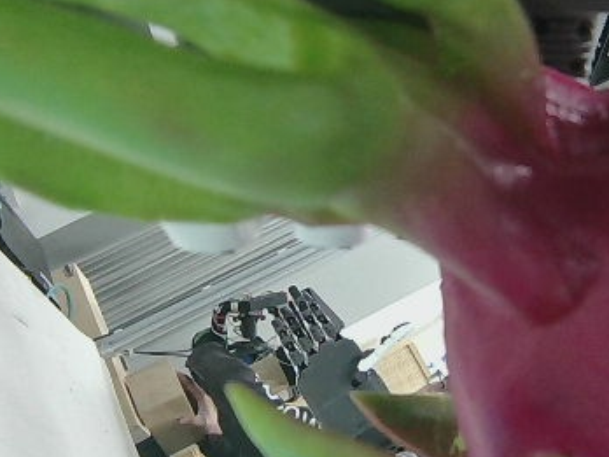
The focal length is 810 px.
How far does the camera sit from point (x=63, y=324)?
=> 56.0 in.
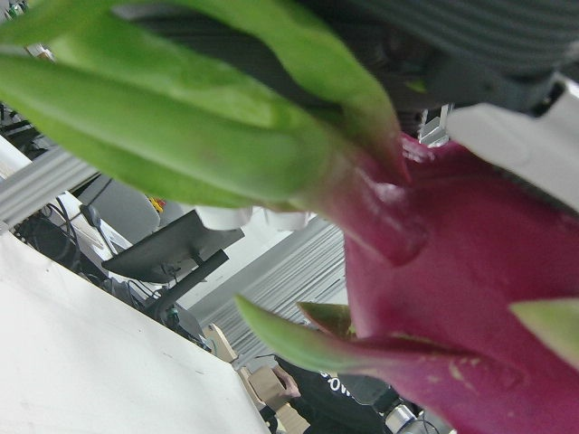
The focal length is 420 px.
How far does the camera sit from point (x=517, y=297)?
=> 3.8 in.
